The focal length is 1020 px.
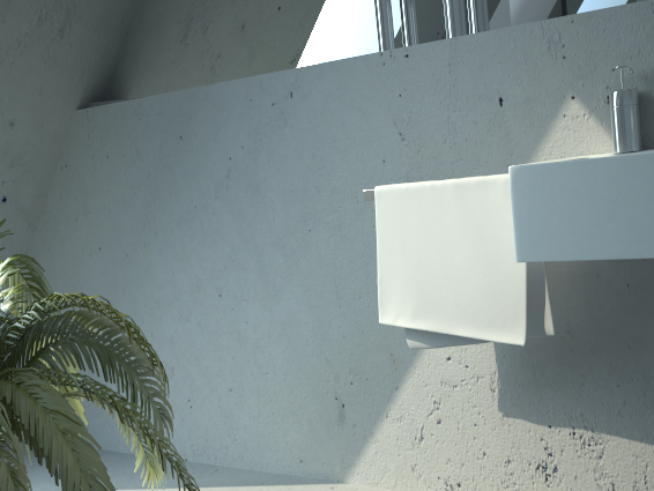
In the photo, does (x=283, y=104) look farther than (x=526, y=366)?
Yes

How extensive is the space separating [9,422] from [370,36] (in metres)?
1.51

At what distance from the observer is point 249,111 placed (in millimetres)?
3084

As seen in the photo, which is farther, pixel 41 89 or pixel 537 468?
pixel 41 89

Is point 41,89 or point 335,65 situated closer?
point 335,65

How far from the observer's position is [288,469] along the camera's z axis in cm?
316

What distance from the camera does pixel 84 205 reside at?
3.56m

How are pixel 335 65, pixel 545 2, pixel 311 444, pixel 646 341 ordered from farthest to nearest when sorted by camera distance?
1. pixel 311 444
2. pixel 335 65
3. pixel 545 2
4. pixel 646 341

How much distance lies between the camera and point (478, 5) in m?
2.75

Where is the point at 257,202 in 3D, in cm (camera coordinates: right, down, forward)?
(-21, -13, 311)

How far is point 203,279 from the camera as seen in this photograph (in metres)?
3.27

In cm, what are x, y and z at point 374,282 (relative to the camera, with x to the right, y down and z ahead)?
(13, 10, 290)

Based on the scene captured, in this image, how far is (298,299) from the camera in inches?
120

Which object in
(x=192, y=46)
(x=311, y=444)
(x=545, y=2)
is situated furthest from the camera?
(x=192, y=46)

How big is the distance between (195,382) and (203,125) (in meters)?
0.85

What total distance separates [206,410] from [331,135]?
103 cm

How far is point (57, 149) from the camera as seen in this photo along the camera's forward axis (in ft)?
11.7

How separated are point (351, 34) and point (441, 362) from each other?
0.97 m

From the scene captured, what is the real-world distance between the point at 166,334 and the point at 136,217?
0.41 metres

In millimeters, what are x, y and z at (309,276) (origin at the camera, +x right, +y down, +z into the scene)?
(-54, 92, 3029)

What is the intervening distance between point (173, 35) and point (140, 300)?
90 cm

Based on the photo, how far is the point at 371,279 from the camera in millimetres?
2904

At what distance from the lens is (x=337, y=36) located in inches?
119
